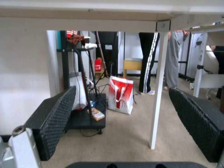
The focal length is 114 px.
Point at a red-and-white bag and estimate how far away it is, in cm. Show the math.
Position in the image: (121, 94)
Edges: (108, 94), (133, 95)
Size in the image = √((133 − 108)² + (95 − 94)²) = 25 px
Real size ≈ 29.7 cm
Depth = focal length × real size ÷ size in the image = 114 × 29.7 ÷ 25 = 135.4 cm
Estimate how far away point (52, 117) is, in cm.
7.2
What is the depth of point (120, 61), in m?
2.922
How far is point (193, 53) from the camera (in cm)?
256.5
